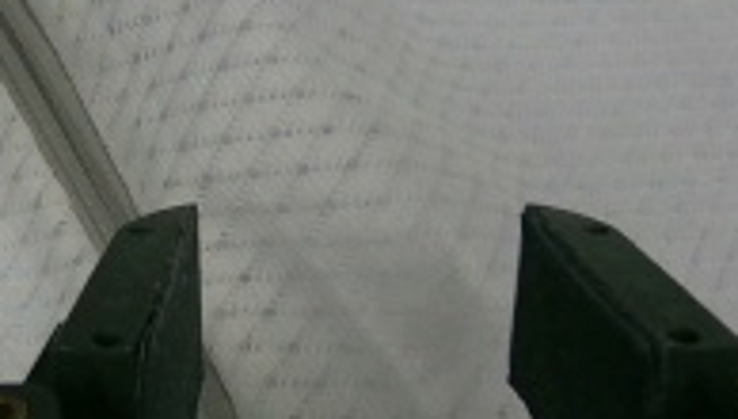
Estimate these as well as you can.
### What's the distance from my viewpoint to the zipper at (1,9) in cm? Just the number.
15.5

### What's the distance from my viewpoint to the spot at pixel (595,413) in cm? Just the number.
8.1

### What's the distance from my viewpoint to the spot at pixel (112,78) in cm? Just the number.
14.8

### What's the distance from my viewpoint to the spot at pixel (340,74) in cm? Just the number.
15.0

